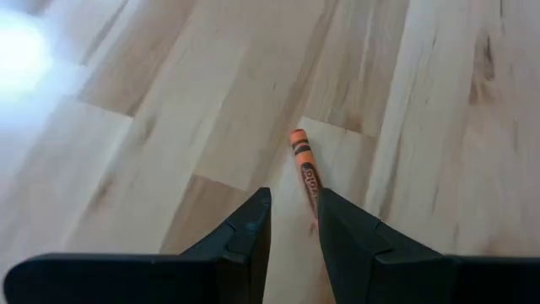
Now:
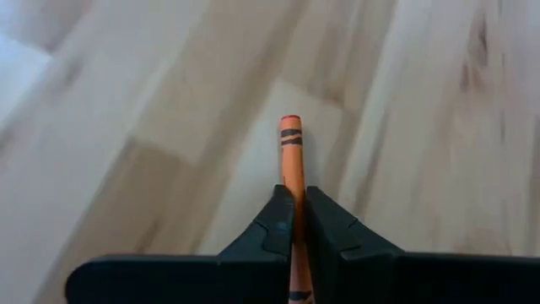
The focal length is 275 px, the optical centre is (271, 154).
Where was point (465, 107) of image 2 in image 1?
[476, 120]
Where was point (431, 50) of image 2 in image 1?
[438, 72]
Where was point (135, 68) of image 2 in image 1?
[192, 120]
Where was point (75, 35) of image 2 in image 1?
[147, 101]
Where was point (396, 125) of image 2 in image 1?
[411, 143]
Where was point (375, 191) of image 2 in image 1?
[397, 202]
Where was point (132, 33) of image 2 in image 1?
[187, 93]
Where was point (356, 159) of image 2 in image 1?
[377, 176]
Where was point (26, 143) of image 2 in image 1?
[121, 186]
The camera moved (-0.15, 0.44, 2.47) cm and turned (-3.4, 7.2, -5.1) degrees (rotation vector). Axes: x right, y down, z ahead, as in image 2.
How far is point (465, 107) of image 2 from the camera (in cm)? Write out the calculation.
Same point in image 1: (476, 120)
Lens distortion: small
Corrected for the turn = (476, 120) rotated by (3.4, -7.2, 5.1) degrees = (430, 122)
Shift in x = 430 - 465 = -35 px
Pixels from centre = 430 - 271 = 159 px
Depth = (focal length * move right - pixels from centre * move ahead) / shift = (275 * (-0.15) - 159 * 2.47) / (-35) = (-41.25 - 392.73) / (-35) = -433.98 / (-35) = 12.4 cm
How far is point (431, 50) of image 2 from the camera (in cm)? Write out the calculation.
Same point in image 1: (438, 72)
Lens distortion: small
Corrected for the turn = (438, 72) rotated by (3.4, -7.2, 5.1) degrees = (403, 73)
Shift in x = 403 - 431 = -28 px
Pixels from centre = 403 - 271 = 132 px
Depth = (focal length * move right - pixels from centre * move ahead) / shift = (275 * (-0.15) - 132 * 2.47) / (-28) = (-41.25 - 326.04) / (-28) = -367.29 / (-28) = 13.1 cm
